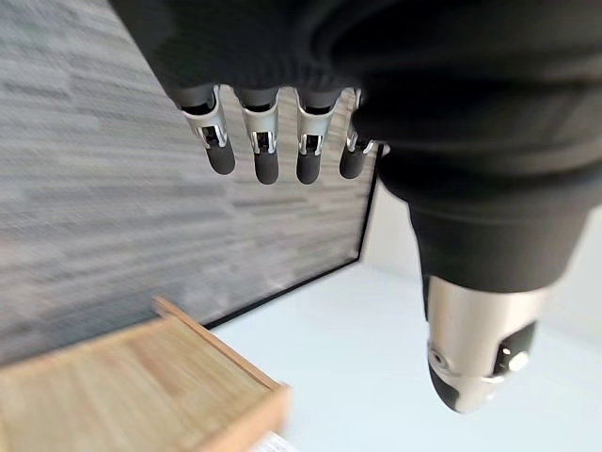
Question: The spot at pixel (357, 278) from the spot at pixel (69, 136), distance?
A) 975 mm
B) 9945 mm
C) 4586 mm
D) 2114 mm
Answer: A) 975 mm

Question: Need depth of the spot at pixel (237, 257) from the camera.
A) 591 mm
B) 394 mm
C) 888 mm
D) 1334 mm
Answer: C) 888 mm

Question: depth of the spot at pixel (69, 136)
A) 538 mm
B) 871 mm
Answer: A) 538 mm

Question: Could you check which is nearer to the camera, the spot at pixel (357, 278) or the spot at pixel (182, 402)?
A) the spot at pixel (182, 402)
B) the spot at pixel (357, 278)
Answer: A) the spot at pixel (182, 402)

Question: From this vantage point, how far off is the spot at pixel (112, 380)?
A) 457 mm
B) 778 mm
C) 269 mm
Answer: A) 457 mm

Question: Tell me how far into the scene the spot at pixel (516, 394) sits, measured from the camera.
A) 258 mm
B) 673 mm
C) 417 mm
Answer: B) 673 mm

Question: Need depth of the spot at pixel (104, 310) from the camera.
A) 645 mm
B) 455 mm
Answer: A) 645 mm

